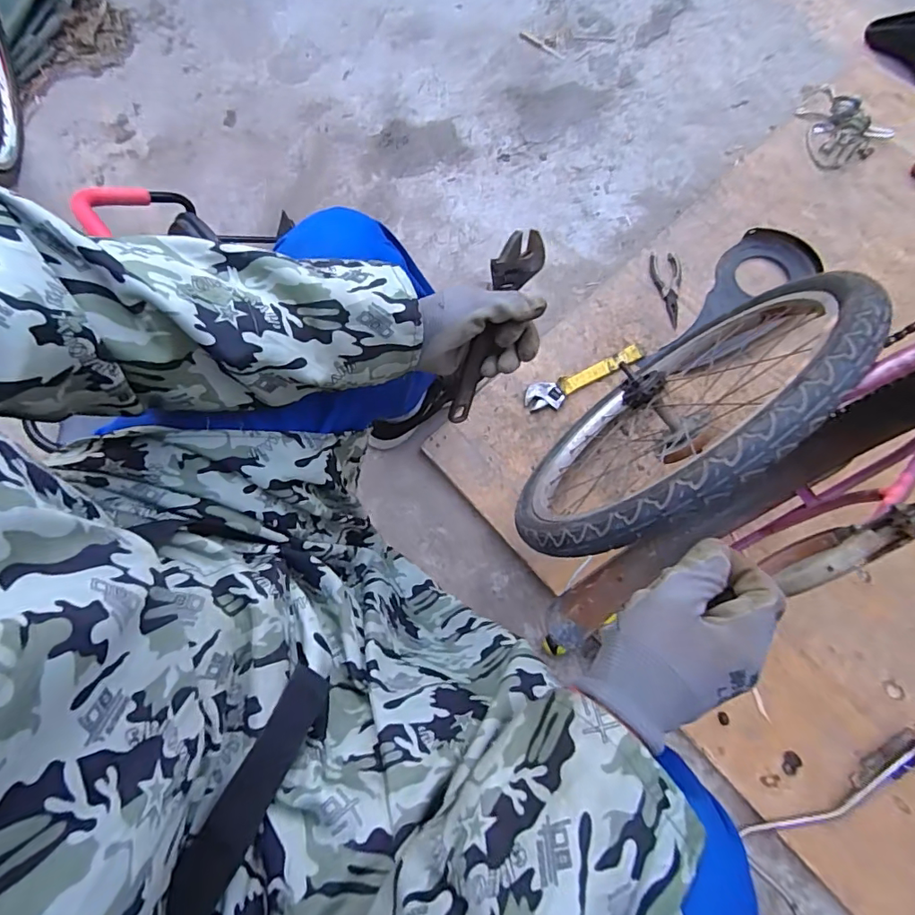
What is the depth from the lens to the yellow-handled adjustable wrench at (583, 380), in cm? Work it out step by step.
Edges: (523, 405), (643, 357)
True size parallel to the image plane ≈ 23.1 cm
Apparent size = √((643 − 523)² + (405 − 357)²) = 129 px
Focal length ≈ 500 px
Depth = focal length × true size ÷ apparent size = 500 × 23.1 ÷ 129 = 89.5 cm
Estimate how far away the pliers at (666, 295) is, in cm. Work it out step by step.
Edges: (672, 253), (672, 329)
True size parallel to the image plane ≈ 14.4 cm
Apparent size = 329 − 253 = 76 px
Depth = focal length × true size ÷ apparent size = 500 × 14.4 ÷ 76 = 94.7 cm
